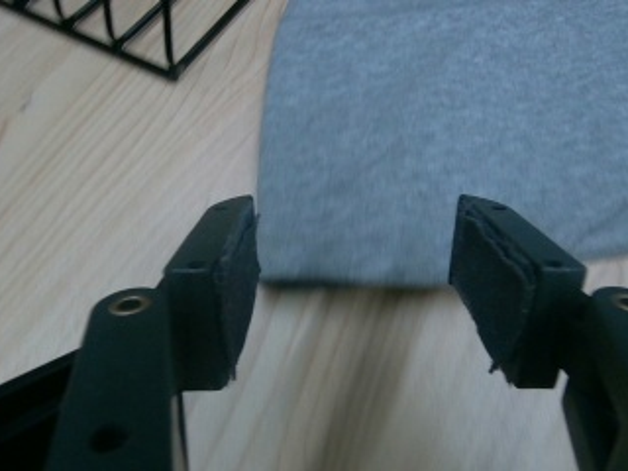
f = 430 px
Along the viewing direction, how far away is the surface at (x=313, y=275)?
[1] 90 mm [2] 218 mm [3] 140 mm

[3] 140 mm

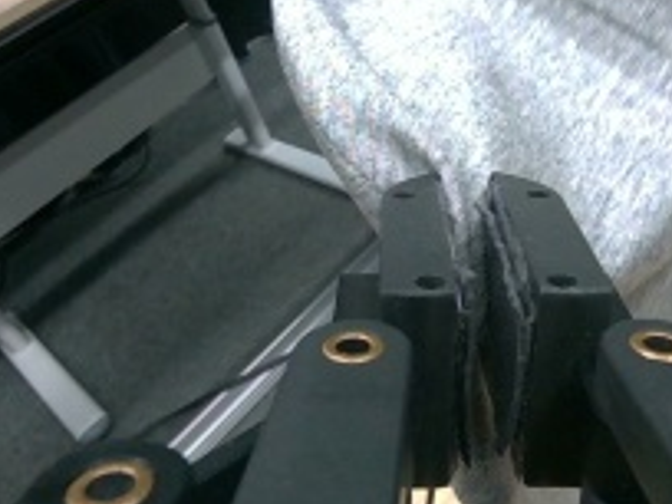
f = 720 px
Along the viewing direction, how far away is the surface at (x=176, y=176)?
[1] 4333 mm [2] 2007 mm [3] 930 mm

[2] 2007 mm

